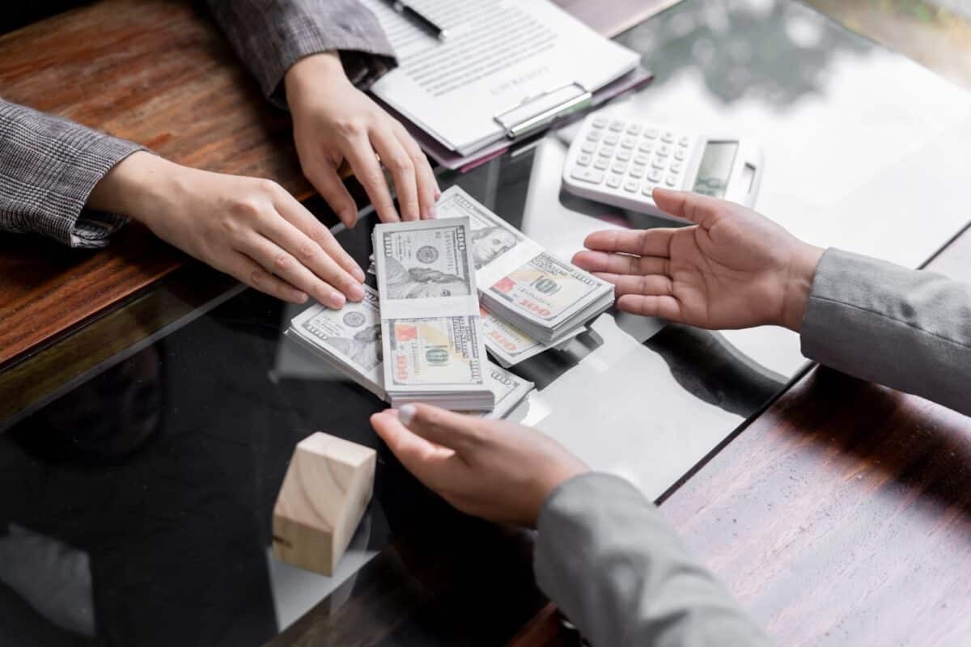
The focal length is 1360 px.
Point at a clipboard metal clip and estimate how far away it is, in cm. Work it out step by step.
Location: (543, 110)
Endpoints: (500, 125), (589, 91)
Size in the image = √((589 - 500)² + (125 - 91)²) = 95 px
True size ≈ 7.8 cm
Depth = focal length · true size / size in the image = 1360 · 7.8 / 95 = 111.7 cm
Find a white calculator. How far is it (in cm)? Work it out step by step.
Location: (659, 164)
Endpoints: (567, 158), (761, 170)
Size in the image = √((761 - 567)² + (170 - 158)²) = 194 px
True size ≈ 15.5 cm
Depth = focal length · true size / size in the image = 1360 · 15.5 / 194 = 108.7 cm
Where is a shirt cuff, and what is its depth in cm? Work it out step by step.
Location: (81, 190)
Endpoints: (69, 246), (107, 135)
Size in the image = √((107 - 69)² + (246 - 135)²) = 117 px
True size ≈ 8.5 cm
Depth = focal length · true size / size in the image = 1360 · 8.5 / 117 = 98.8 cm
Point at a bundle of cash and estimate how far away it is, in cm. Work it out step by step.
Location: (366, 349)
Endpoints: (292, 320), (521, 398)
Size in the image = √((521 - 292)² + (398 - 320)²) = 242 px
True size ≈ 16.8 cm
Depth = focal length · true size / size in the image = 1360 · 16.8 / 242 = 94.4 cm
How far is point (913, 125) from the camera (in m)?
1.160
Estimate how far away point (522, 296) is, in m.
0.966
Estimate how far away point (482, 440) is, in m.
0.857
